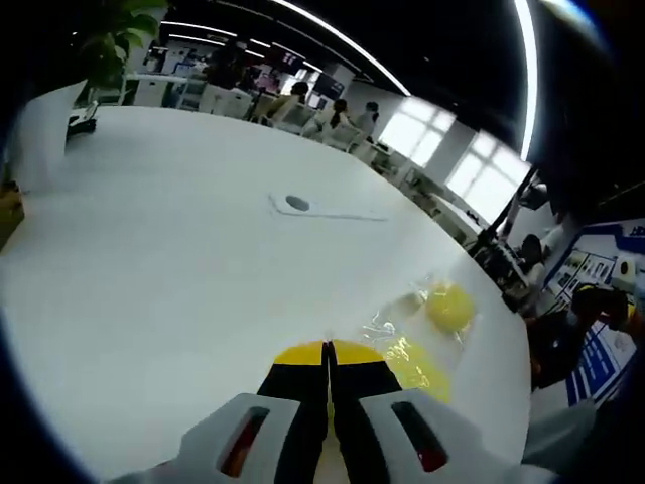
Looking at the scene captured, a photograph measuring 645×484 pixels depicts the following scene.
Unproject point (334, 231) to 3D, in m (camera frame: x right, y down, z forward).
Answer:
(0.011, -0.016, 0.322)

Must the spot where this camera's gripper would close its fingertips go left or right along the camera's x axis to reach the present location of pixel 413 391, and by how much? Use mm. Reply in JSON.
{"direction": "right", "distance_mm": 32}

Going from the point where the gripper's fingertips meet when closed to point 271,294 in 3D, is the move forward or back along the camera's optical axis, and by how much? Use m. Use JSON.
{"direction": "forward", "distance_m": 0.054}

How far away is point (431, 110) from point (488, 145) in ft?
5.68

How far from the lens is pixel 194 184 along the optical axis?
0.799 ft

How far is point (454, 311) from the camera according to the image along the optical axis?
0.786 feet

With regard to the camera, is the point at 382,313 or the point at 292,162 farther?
the point at 292,162

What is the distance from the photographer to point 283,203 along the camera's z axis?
31.4 cm

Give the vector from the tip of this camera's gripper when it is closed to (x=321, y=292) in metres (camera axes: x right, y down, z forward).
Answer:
(-0.002, 0.000, 0.086)

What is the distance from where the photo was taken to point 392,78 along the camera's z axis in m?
3.79

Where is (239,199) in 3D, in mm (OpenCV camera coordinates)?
(-118, -58, 268)

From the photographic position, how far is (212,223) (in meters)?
0.21

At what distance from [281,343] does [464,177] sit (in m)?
5.19

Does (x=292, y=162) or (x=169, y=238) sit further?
(x=292, y=162)

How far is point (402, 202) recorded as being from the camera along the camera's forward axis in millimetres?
759

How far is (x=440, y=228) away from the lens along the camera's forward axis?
2.526 ft

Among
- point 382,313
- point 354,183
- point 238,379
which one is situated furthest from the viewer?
point 354,183

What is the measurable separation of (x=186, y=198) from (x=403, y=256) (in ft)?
1.18

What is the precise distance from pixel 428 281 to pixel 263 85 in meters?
3.26

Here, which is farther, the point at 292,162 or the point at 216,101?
the point at 216,101

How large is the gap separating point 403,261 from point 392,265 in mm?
43

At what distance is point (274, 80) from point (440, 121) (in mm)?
4054

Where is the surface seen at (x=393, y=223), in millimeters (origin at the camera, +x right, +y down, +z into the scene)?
(162, -46, 499)

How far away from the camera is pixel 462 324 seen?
238 millimetres

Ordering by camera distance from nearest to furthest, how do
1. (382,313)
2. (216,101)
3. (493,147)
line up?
(382,313) → (216,101) → (493,147)

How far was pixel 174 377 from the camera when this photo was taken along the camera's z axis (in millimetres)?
85

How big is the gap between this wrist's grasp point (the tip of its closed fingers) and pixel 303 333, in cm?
4.8
